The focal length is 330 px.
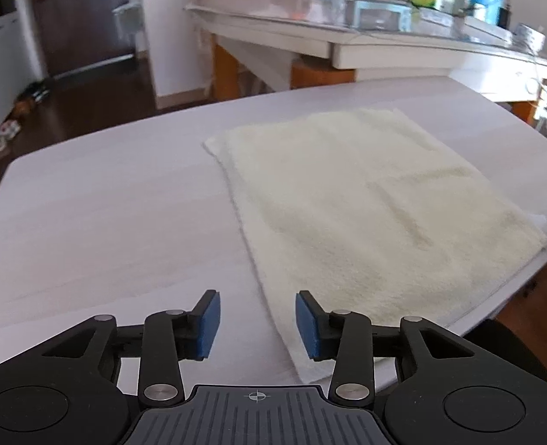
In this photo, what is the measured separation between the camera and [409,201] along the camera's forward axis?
10.82 inches

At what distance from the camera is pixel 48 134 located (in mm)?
1744

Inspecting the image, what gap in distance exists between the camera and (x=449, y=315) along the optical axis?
192 millimetres

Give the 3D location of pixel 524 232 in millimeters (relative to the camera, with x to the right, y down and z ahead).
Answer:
(243, 11, 244)

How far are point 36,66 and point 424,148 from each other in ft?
11.630

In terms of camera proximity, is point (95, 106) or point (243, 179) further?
point (95, 106)

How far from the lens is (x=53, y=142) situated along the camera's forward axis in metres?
1.658

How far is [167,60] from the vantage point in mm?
1682

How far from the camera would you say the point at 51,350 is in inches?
2.55

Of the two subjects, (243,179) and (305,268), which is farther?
(243,179)

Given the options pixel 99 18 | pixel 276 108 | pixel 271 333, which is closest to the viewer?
pixel 271 333

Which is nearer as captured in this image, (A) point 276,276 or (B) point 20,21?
(A) point 276,276

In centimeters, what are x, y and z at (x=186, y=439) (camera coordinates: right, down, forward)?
(-1.5, 3.8, 4.6)

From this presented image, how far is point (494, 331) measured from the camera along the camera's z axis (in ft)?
1.094

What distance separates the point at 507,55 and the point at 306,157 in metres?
0.682

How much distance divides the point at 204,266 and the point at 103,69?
3.271m

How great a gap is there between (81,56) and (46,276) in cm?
343.5

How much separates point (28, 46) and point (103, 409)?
361.5cm

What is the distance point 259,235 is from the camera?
0.812ft

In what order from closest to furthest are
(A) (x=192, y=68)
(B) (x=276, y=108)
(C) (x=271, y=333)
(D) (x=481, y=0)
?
1. (C) (x=271, y=333)
2. (B) (x=276, y=108)
3. (D) (x=481, y=0)
4. (A) (x=192, y=68)

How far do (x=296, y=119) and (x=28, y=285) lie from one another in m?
0.343

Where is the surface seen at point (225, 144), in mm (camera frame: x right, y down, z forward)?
(-52, -85, 344)

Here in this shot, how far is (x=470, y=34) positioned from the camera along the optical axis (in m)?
0.594
